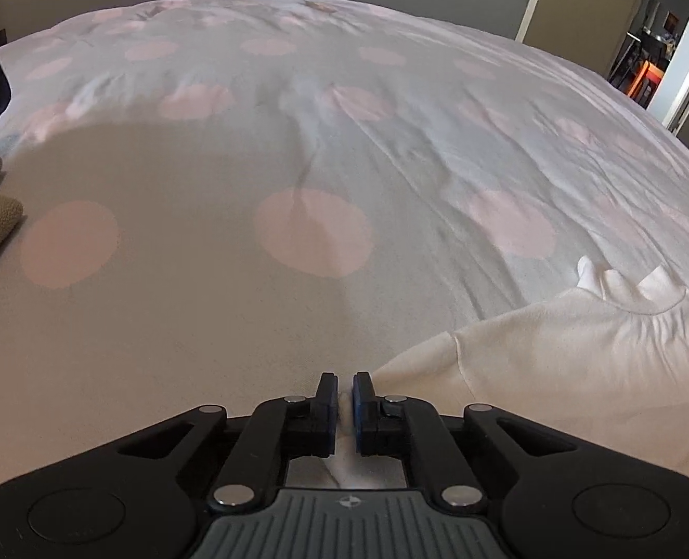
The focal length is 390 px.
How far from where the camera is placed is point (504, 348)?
19.4cm

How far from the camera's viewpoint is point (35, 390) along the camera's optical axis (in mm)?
132

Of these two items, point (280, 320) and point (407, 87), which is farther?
point (407, 87)

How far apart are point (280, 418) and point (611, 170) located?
476mm

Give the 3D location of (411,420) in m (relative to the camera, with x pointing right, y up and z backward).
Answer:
(0.016, -0.035, -0.090)

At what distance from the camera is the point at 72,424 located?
129mm

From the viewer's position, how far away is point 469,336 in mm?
195

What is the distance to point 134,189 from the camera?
21.9cm

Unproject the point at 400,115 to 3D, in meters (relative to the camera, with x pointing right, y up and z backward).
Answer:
(0.053, 0.155, -0.341)

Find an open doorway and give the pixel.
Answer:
(659, 47)

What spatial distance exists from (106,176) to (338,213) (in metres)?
0.162

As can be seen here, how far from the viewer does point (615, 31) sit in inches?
52.65

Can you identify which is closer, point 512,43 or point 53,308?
point 53,308

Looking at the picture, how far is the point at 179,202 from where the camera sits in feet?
0.715

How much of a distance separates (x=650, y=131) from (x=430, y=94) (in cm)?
58.3

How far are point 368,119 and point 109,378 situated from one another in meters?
0.284

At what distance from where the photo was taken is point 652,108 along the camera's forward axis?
2098 mm

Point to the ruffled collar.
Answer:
(625, 286)

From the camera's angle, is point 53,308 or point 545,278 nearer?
point 53,308
